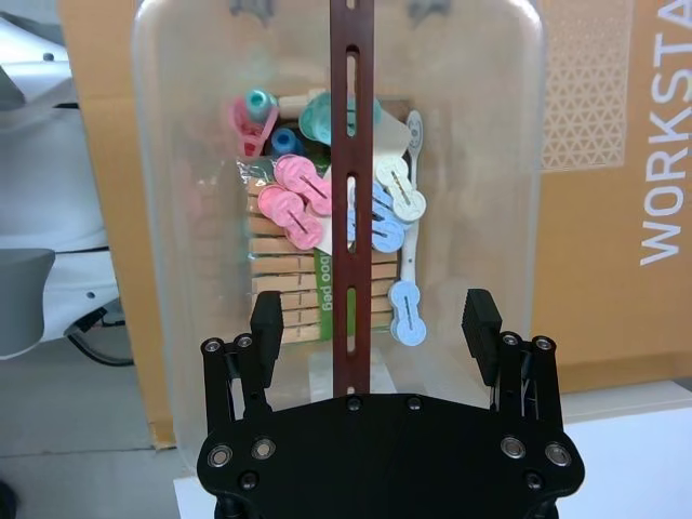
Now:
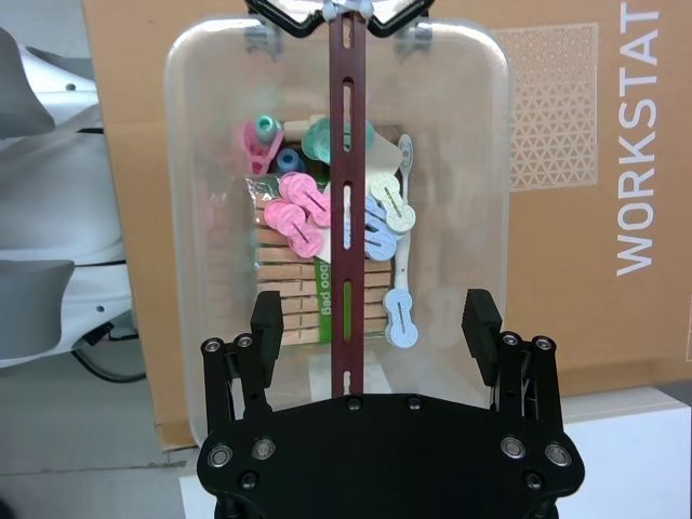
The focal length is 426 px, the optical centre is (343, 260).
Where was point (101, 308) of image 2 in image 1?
[91, 294]
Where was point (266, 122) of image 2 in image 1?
[259, 98]
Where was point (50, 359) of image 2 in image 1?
[47, 344]
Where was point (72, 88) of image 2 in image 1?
[51, 58]
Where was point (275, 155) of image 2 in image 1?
[269, 135]
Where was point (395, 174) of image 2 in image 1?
[403, 156]
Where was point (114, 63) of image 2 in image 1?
[86, 29]
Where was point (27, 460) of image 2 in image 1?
[27, 442]
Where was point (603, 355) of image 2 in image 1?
[622, 349]
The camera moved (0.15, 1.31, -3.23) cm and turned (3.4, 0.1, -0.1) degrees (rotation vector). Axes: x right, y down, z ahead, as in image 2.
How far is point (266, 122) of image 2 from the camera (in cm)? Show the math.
Match in image 1: (259, 98)
Lens distortion: small
With the camera's turn undone = (259, 98) rotated by (-3.4, -0.1, 0.1) degrees = (260, 126)
Parallax in x = 260 - 266 = -6 px, too small to triangulate
Depth ≈ 35.8 cm
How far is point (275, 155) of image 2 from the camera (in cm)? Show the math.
Match in image 1: (269, 135)
Lens distortion: small
With the camera's turn undone = (269, 135) rotated by (-3.4, -0.1, 0.1) degrees = (270, 162)
Parallax in y = 162 - 155 = 7 px, too small to triangulate
Depth ≈ 36.5 cm
